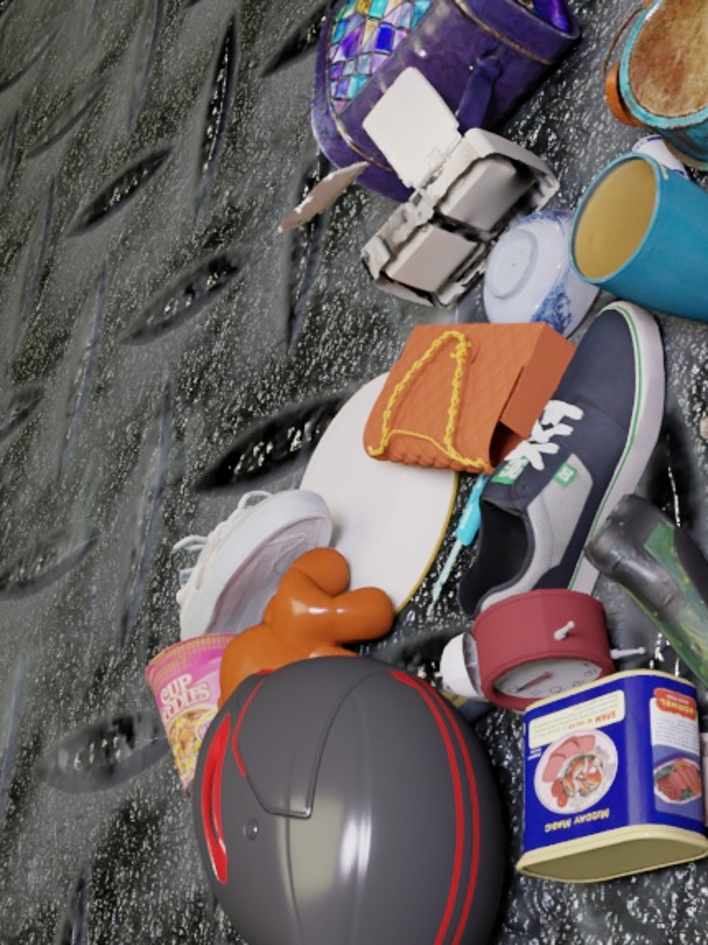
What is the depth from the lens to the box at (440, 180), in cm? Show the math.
Opposite edges: (501, 136), (380, 288)
Physical size across the line of sight ≈ 14.5 cm
Apparent size = √((501 − 380)² + (288 − 136)²) = 194 px
Focal length ≈ 1510 px
Depth = focal length × physical size / apparent size = 1510 × 14.5 / 194 = 112.9 cm
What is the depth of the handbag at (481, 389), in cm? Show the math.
Opposite edges: (365, 451), (573, 345)
Physical size across the line of sight ≈ 16.8 cm
Apparent size = √((573 − 365)² + (451 − 345)²) = 233 px
Depth = focal length × physical size / apparent size = 1510 × 16.8 / 233 = 108.9 cm
